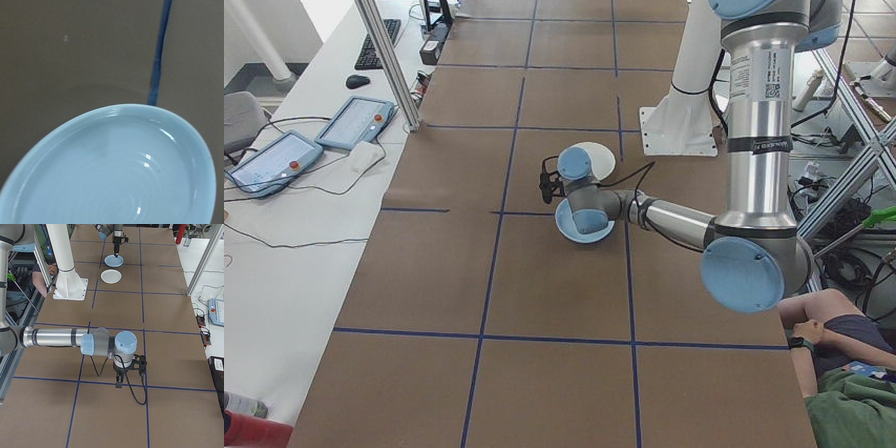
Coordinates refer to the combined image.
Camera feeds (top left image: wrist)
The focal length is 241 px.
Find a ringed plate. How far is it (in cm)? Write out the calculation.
Position in the image: (110, 178)
Endpoints: (18, 163), (213, 163)
Size in pixels = 213 − 18 = 195 px
True size ≈ 16.5 cm
Distance = focal length × true size / size in pixels = 241 × 16.5 / 195 = 20.4 cm
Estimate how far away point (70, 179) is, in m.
0.18
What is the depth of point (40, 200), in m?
0.17
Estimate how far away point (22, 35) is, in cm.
16.6
